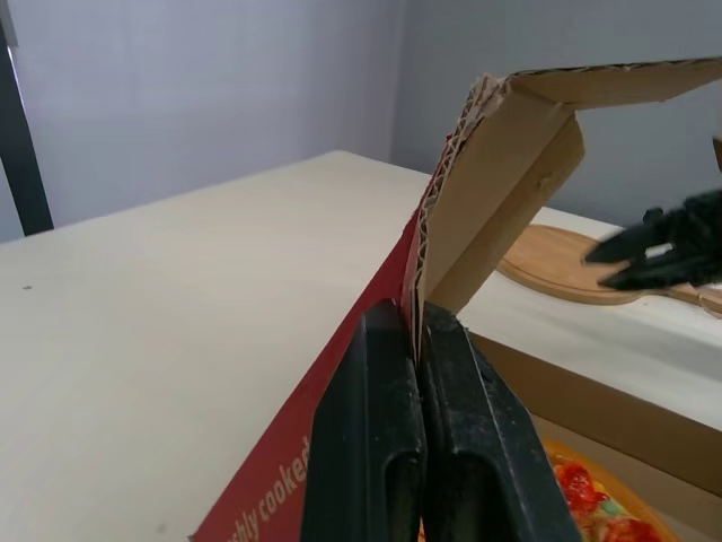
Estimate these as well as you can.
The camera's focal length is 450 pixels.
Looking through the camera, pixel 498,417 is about 2.4 in away.
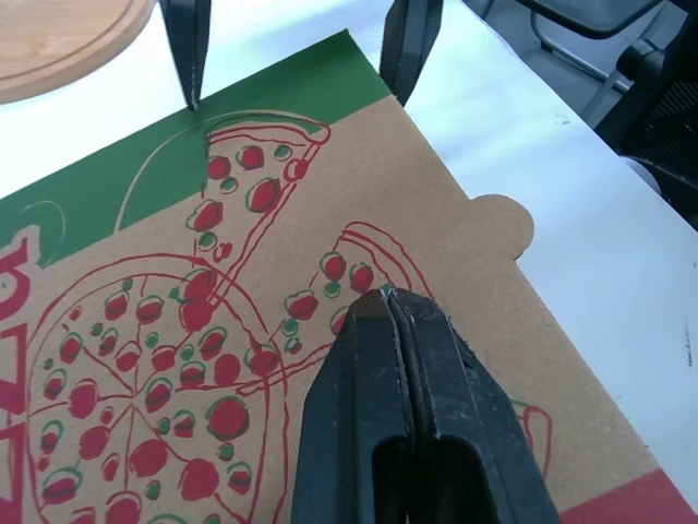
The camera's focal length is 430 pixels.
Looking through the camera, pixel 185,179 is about 5.6 in away.
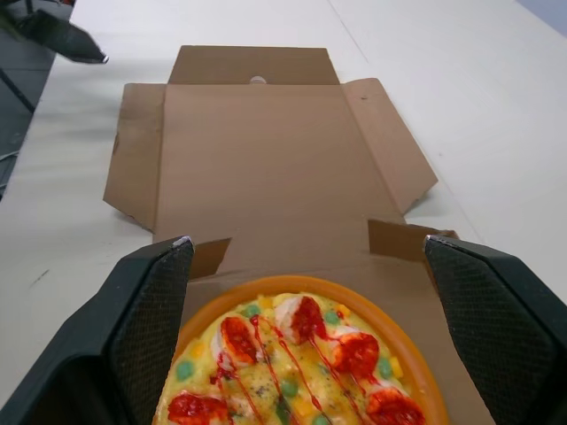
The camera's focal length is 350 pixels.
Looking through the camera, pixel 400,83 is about 18.0 in away.
